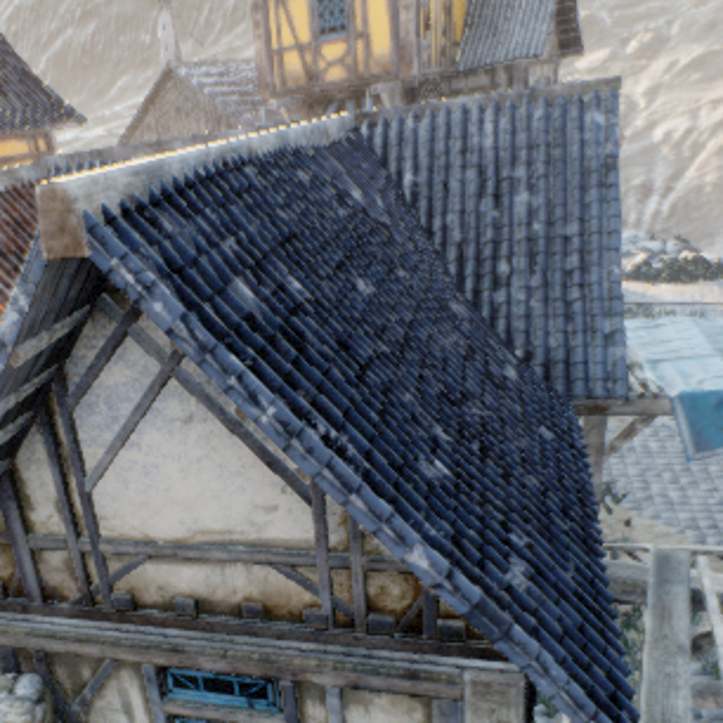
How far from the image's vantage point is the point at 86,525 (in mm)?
4822

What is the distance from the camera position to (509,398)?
289 inches

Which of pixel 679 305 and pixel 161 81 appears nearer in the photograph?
pixel 679 305

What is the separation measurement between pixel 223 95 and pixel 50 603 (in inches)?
1155

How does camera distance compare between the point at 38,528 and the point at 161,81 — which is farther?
the point at 161,81

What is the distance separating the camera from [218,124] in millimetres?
31458

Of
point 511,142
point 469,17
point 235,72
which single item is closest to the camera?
point 511,142

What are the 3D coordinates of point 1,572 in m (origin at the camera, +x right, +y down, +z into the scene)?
(-2.69, 1.57, 5.13)

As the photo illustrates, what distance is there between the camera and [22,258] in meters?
9.21

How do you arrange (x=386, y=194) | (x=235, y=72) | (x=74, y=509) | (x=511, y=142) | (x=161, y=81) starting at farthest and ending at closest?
(x=235, y=72) → (x=161, y=81) → (x=511, y=142) → (x=386, y=194) → (x=74, y=509)

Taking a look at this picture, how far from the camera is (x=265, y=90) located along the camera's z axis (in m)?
20.5

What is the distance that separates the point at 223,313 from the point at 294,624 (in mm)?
2255

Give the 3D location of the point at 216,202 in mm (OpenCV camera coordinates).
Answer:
(-916, -963, 4730)

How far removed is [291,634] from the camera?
482cm

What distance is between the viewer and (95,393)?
4.53 metres

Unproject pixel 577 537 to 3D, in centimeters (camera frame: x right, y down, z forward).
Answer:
(150, 129, 568)

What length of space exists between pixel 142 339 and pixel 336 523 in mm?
1608

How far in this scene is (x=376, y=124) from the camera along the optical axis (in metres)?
10.5

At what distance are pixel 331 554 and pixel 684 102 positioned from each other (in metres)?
79.3

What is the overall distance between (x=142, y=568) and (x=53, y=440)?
1.08m

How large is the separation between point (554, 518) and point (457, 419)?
95cm

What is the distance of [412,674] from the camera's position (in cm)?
457

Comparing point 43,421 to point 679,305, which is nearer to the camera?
point 43,421
